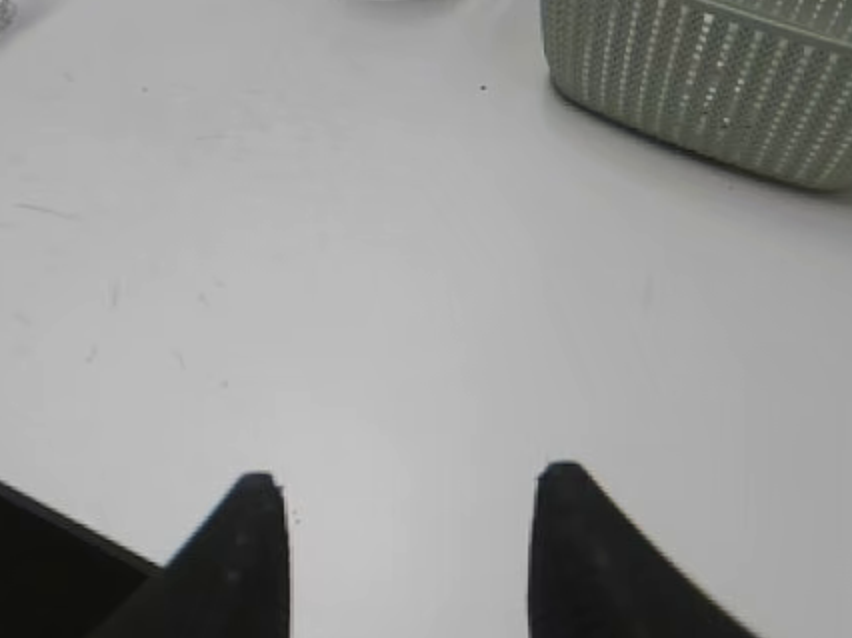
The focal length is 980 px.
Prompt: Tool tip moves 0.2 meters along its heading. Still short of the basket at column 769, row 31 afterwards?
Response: Yes

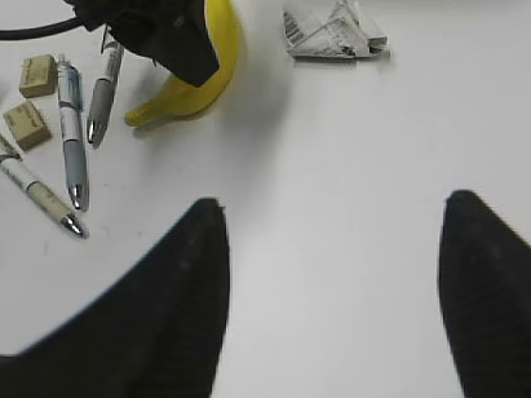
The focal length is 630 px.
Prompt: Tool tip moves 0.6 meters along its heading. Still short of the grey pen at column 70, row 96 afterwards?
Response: No

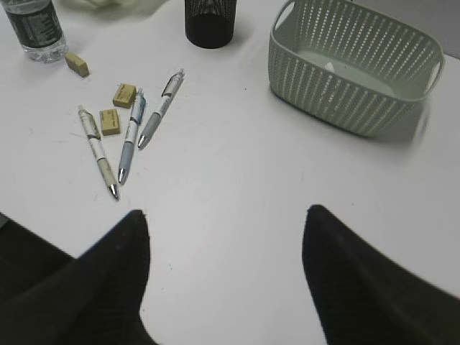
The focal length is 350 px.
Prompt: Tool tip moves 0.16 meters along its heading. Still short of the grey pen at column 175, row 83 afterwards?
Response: Yes

